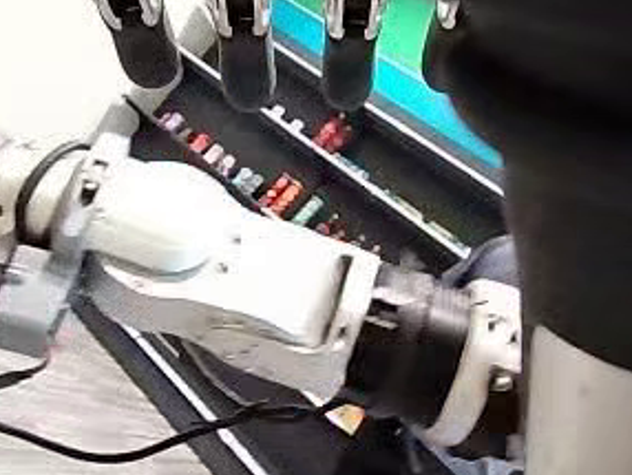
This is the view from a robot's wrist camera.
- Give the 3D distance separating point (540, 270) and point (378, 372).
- As the crow flies, point (540, 270) to point (378, 372) is 18.3 cm.
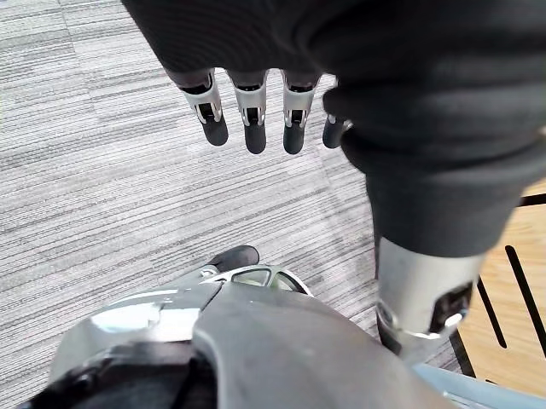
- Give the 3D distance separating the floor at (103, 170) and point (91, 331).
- As the crow flies, the floor at (103, 170) to point (91, 331) is 51.5 cm.
